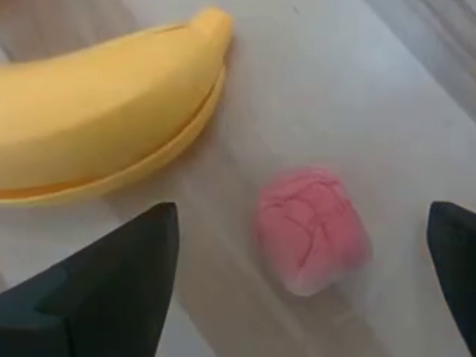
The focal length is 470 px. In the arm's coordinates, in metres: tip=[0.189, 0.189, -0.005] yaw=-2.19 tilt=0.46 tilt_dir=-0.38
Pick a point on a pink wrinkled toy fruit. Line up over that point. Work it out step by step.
Pink wrinkled toy fruit: pixel (311, 236)
Where the gripper would land: (307, 216)
Error right in the picture ~ 0.001 m
Error up in the picture ~ -0.004 m
Picture right, in the arm's axes = (cos(yaw), sin(yaw)) = (cos(-2.19), sin(-2.19)) = (-0.580, -0.814)
Picture up, in the arm's axes = (-sin(yaw), cos(yaw)) = (0.814, -0.580)
Move = error right * picture right + error up * picture up = 0.001 * (-0.580, -0.814) + (-0.004) * (0.814, -0.580) = (-0.004, 0.002) m
Target = tip + move = (0.189, 0.189) + (-0.004, 0.002) = (0.185, 0.191) m
Distance to move = sqrt((-0.004)**2 + 0.002**2) = 0.004 m
Already lined up (within 0.02 m)? 0.004 < 0.02, so yes
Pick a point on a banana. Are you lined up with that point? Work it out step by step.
Banana: pixel (42, 130)
Where the gripper would land: (307, 216)
Error right in the picture ~ -0.056 m
Error up in the picture ~ 0.019 m
Picture right, in the arm's axes = (cos(yaw), sin(yaw)) = (cos(-2.19), sin(-2.19)) = (-0.580, -0.814)
Picture up, in the arm's axes = (-sin(yaw), cos(yaw)) = (0.814, -0.580)
Move = error right * picture right + error up * picture up = -0.056 * (-0.580, -0.814) + 0.019 * (0.814, -0.580) = (0.048, 0.035) m
Target = tip + move = (0.189, 0.189) + (0.048, 0.035) = (0.237, 0.224) m
Distance to move = sqrt(0.048**2 + 0.035**2) = 0.059 m
Lined up (within 0.02 m)? 0.059 >= 0.02, so no
